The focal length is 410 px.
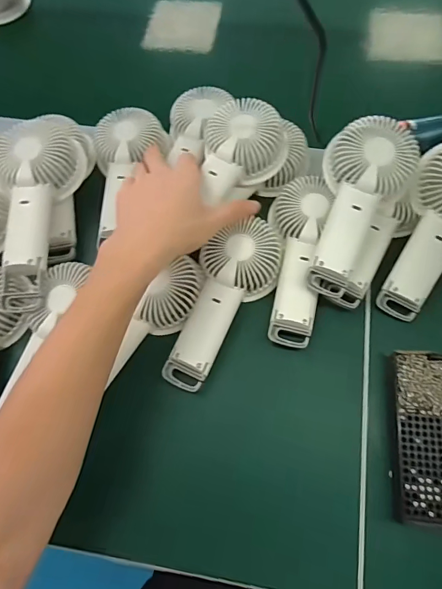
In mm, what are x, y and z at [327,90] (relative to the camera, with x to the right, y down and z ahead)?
(252, -485, 915)

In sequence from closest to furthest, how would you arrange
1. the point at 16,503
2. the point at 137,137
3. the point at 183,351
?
1. the point at 16,503
2. the point at 183,351
3. the point at 137,137

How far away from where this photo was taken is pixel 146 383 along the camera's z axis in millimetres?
409

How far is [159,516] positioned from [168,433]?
0.227ft

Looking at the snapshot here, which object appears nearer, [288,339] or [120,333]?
[120,333]

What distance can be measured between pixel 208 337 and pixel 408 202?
0.24m

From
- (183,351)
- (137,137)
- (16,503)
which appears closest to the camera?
(16,503)

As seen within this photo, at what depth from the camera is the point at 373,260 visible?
0.40 meters

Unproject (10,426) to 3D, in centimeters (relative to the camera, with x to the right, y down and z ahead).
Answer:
(-14.7, 9.0, 29.7)

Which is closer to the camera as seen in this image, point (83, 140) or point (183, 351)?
point (183, 351)

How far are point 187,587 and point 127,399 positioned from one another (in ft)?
0.67

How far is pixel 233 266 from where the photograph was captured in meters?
0.40

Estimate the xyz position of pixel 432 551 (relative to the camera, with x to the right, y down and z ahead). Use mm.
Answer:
(177, 212, 354)

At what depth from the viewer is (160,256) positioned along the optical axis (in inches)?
12.22

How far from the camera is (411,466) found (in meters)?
0.36

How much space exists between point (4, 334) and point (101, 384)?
0.15 m

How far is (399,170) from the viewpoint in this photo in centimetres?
37.2

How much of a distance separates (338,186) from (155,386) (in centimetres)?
26.9

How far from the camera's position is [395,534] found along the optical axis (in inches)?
14.00

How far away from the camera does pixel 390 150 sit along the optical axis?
1.207 feet

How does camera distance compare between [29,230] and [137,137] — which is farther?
[137,137]

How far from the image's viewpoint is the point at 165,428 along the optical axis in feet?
1.34

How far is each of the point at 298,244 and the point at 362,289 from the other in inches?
3.01
